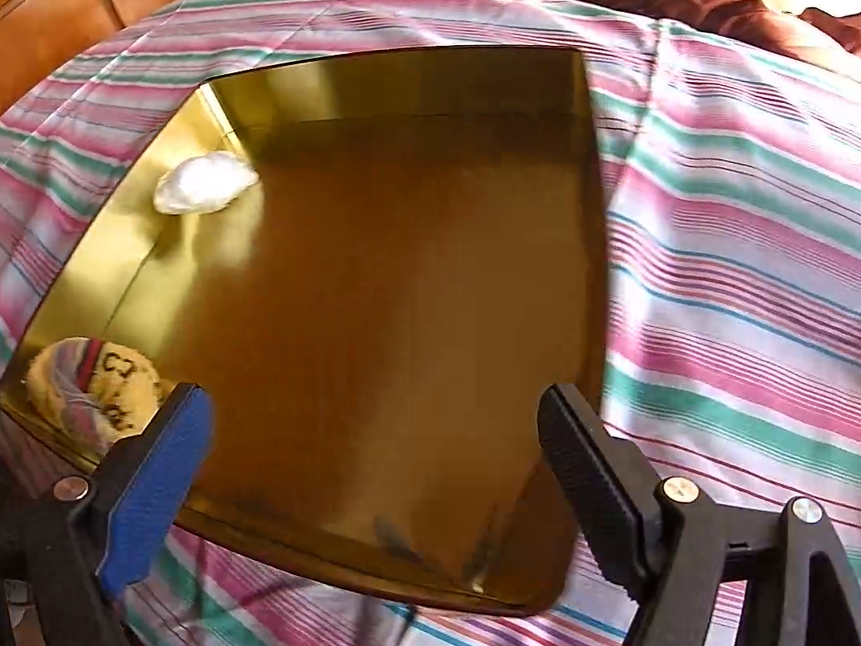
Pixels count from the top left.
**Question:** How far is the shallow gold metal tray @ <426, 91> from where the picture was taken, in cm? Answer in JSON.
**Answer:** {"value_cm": 31}

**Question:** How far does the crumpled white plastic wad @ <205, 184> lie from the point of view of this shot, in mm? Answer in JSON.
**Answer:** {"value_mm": 293}

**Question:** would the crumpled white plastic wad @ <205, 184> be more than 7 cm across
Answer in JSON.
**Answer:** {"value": false}

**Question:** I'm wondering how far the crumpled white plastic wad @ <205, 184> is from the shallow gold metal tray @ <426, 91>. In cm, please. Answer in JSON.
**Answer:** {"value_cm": 15}

